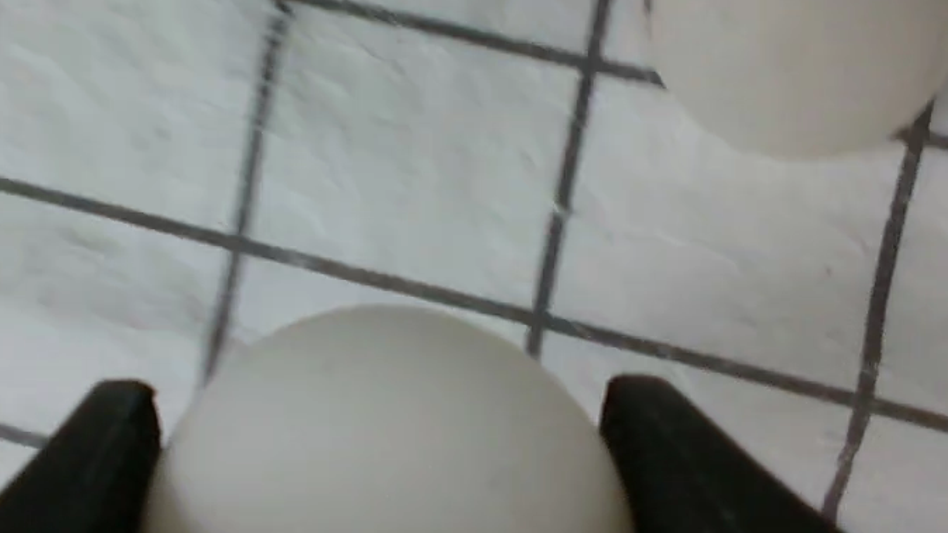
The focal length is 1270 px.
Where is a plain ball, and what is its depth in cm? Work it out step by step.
Position in the image: (391, 492)
Endpoints: (158, 468), (613, 468)
Apparent span = 613 - 158 = 455 px
Real span: about 3.6 cm
Depth = focal length * real span / apparent span = 1270 * 3.6 / 455 = 10.0 cm
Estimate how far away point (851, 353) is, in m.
0.192
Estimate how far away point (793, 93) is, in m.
0.163
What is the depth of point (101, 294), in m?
0.202
